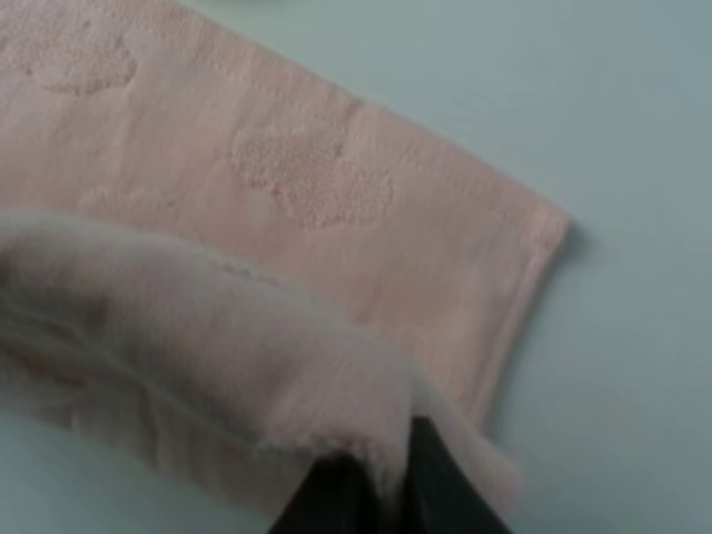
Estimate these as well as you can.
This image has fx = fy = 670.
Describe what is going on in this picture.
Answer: A pale pink cloth with raised, textured patches lies on a plain, light blue-green surface. Part of it is folded over or lifted near the dark gripper tips at the bottom edge. The image is dim and somewhat blurry.
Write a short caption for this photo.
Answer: Gripper at a folded pink cloth
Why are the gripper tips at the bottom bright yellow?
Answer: They aren't yellow; they're black.
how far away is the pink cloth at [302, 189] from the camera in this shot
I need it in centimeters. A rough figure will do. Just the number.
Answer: 21
